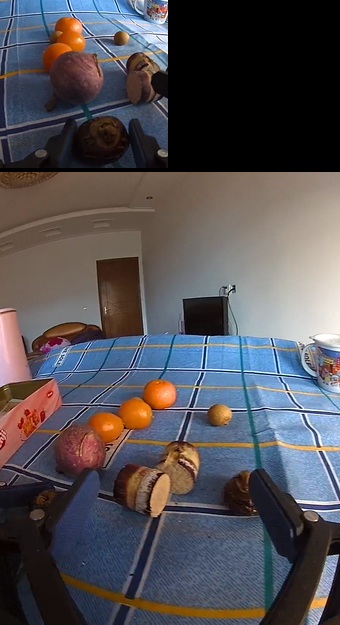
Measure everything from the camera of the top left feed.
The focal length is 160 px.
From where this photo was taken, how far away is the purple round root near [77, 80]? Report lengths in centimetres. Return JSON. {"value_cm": 12.3}
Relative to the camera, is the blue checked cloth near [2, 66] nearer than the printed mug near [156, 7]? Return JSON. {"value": true}
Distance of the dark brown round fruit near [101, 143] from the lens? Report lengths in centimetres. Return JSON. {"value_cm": 9.7}
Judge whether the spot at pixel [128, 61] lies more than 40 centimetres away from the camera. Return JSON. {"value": false}
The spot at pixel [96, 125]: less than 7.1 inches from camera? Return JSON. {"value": true}
